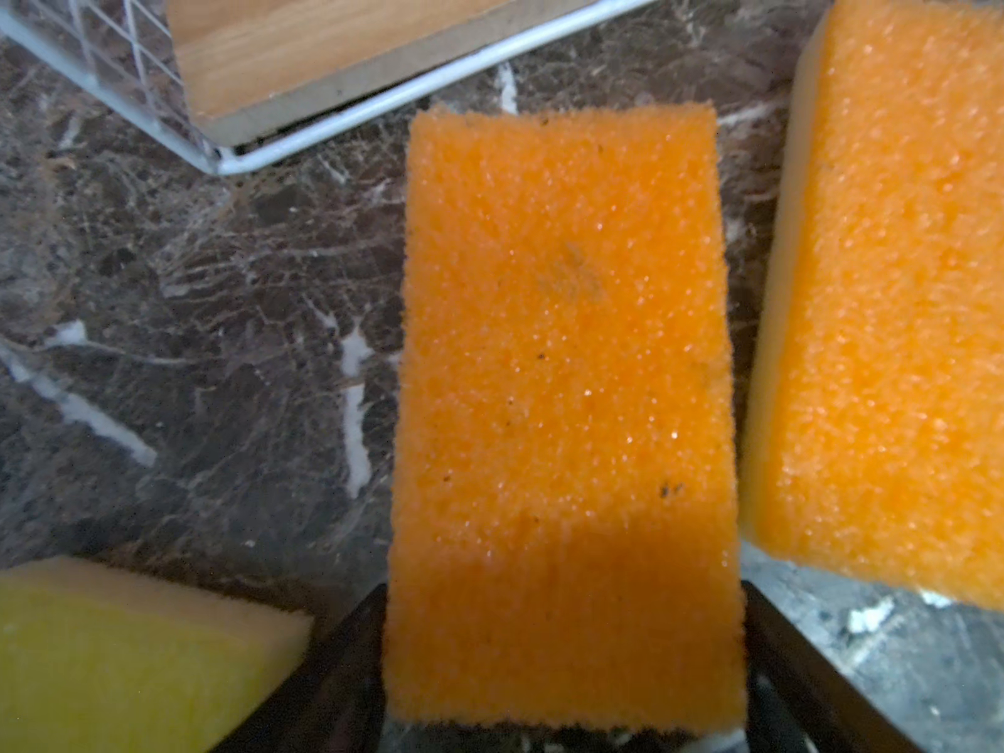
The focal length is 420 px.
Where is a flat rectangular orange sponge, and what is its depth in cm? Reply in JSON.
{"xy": [561, 364], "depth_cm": 8.4}
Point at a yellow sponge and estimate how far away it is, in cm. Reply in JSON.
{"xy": [98, 666], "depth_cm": 8.4}
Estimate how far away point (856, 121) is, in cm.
8.9
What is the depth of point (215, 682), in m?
0.084
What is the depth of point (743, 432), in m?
0.100
